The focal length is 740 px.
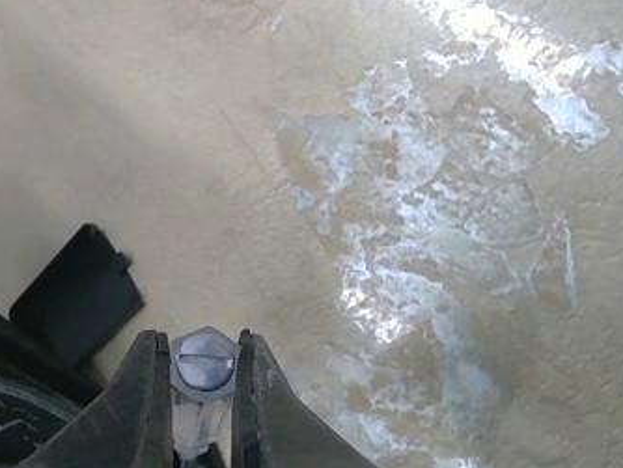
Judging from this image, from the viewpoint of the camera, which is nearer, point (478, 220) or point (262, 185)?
point (478, 220)

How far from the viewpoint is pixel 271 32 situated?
233 mm

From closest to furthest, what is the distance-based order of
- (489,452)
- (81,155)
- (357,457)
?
(357,457), (489,452), (81,155)

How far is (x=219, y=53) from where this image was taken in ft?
0.795

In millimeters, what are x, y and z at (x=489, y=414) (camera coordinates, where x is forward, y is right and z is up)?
(200, 46, -48)

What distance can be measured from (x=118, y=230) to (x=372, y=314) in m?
0.101

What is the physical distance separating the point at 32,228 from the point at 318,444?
22.3 centimetres

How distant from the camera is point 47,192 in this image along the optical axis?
27.8 centimetres

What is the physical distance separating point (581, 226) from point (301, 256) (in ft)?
0.257

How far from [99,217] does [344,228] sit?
3.86 inches

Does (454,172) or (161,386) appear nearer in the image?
(161,386)

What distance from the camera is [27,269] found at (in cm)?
28.2

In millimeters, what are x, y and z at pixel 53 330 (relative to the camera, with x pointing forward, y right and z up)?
(266, -97, -36)

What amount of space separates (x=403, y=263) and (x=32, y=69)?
0.171 meters

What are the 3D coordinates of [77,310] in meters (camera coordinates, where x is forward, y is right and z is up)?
(0.261, -0.086, -0.028)

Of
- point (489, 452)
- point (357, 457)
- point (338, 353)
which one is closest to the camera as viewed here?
point (357, 457)

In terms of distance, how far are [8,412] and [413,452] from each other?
12.0cm

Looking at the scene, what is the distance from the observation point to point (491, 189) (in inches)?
7.92

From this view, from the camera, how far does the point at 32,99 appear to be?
28.3cm

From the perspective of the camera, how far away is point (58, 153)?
27.6 cm

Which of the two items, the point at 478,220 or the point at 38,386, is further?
the point at 38,386

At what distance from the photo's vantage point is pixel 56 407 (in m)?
0.223

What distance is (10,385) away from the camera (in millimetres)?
209
